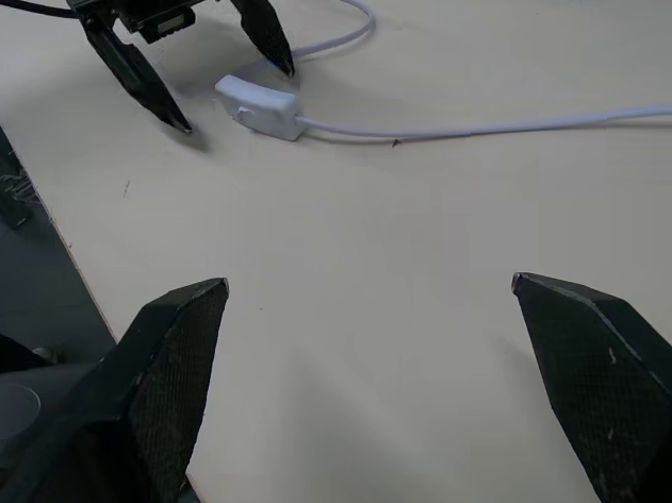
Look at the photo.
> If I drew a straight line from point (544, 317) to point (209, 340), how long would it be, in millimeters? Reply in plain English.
The distance separating point (544, 317) and point (209, 340) is roughly 71 mm.
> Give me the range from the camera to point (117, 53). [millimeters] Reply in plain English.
The depth of point (117, 53) is 225 mm.
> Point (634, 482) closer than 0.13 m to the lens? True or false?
True.
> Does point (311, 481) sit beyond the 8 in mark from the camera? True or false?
False.
